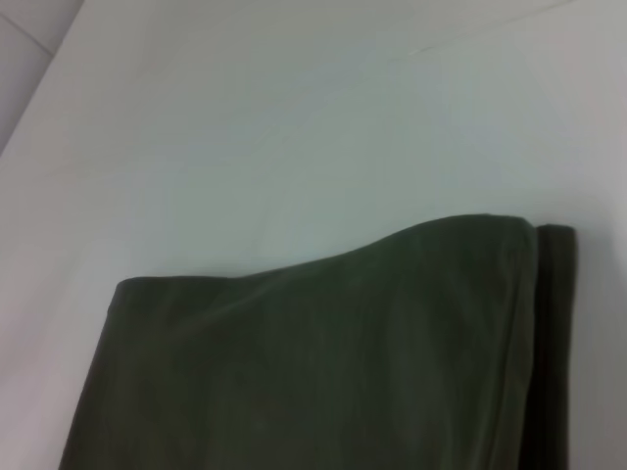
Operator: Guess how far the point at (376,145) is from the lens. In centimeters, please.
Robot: 32.1 centimeters
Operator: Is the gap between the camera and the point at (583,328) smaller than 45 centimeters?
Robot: Yes
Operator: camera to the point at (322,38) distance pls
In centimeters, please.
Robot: 41.1 centimeters
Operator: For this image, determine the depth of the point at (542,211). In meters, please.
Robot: 0.239 meters
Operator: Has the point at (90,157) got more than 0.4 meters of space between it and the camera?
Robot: Yes
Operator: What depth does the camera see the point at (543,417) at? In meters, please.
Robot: 0.193 meters
